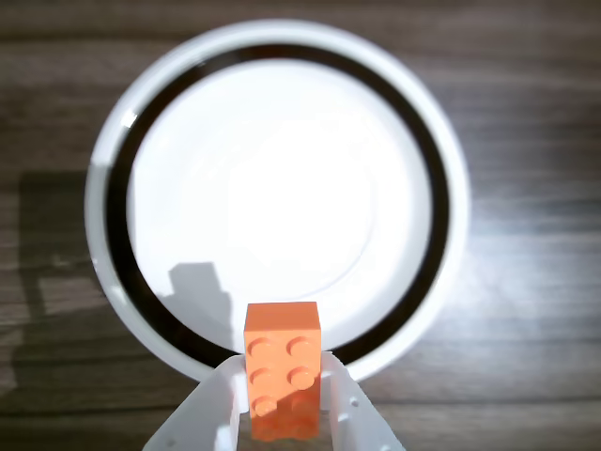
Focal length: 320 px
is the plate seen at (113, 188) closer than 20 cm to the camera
yes
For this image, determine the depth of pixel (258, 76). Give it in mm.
approximately 174 mm
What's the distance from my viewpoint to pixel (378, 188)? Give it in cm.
approximately 16.9 cm
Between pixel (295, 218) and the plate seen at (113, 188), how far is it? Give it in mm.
approximately 91 mm
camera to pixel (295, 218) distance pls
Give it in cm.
approximately 16.7 cm
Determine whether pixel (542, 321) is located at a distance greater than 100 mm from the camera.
yes
